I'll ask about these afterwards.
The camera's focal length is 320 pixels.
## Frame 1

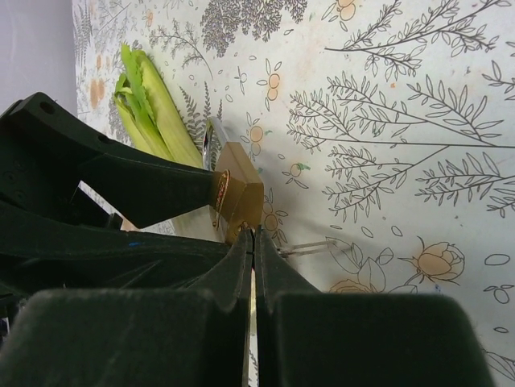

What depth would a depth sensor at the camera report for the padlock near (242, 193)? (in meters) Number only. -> 0.150
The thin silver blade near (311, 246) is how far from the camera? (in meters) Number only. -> 0.188
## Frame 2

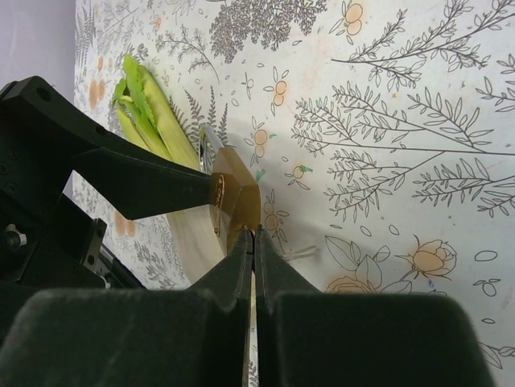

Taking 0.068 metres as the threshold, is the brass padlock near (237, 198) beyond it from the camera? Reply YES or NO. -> YES
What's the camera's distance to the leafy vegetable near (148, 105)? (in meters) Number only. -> 0.305
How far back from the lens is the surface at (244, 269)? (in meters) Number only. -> 0.097
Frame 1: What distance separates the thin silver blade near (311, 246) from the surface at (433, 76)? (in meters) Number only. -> 0.107
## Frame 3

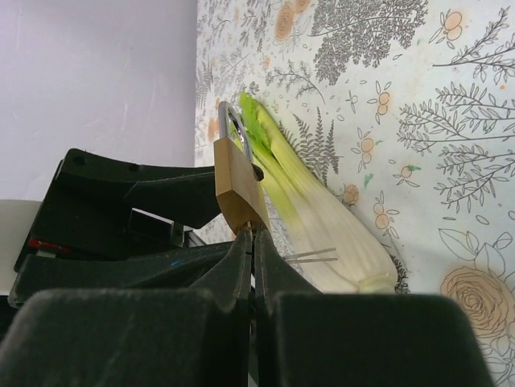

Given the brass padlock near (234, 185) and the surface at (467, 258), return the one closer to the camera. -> brass padlock near (234, 185)
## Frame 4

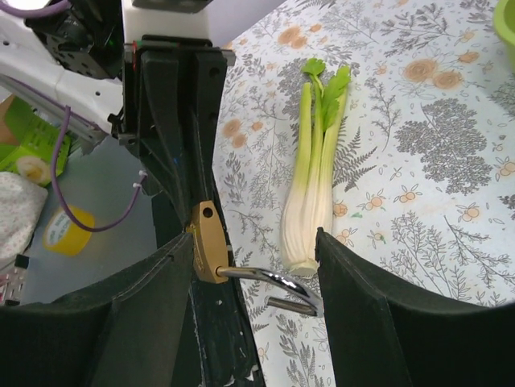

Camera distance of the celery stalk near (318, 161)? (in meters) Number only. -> 0.397
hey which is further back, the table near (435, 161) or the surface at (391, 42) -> surface at (391, 42)
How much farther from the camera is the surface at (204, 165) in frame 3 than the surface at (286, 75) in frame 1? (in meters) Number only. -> 0.457
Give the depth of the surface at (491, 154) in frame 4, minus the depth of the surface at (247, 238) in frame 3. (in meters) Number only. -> 0.197
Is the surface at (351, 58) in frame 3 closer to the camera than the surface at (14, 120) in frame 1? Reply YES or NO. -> NO
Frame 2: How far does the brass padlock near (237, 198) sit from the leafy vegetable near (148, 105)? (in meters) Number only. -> 0.202
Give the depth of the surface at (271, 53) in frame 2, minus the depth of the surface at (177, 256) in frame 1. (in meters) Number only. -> 0.065
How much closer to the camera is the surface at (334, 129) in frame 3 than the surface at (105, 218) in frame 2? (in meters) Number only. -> 0.197
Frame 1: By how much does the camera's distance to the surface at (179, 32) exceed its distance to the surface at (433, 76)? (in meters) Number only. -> 0.150
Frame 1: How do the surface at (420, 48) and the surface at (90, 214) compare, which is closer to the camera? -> surface at (420, 48)
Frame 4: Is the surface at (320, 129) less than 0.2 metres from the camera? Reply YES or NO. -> NO
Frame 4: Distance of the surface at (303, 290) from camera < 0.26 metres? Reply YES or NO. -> YES
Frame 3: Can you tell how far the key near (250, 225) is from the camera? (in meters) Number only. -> 0.158
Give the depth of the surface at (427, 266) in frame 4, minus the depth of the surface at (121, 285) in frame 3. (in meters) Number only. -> 0.158
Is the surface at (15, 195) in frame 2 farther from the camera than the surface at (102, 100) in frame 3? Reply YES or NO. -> NO
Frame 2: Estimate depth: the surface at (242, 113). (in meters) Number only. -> 0.240
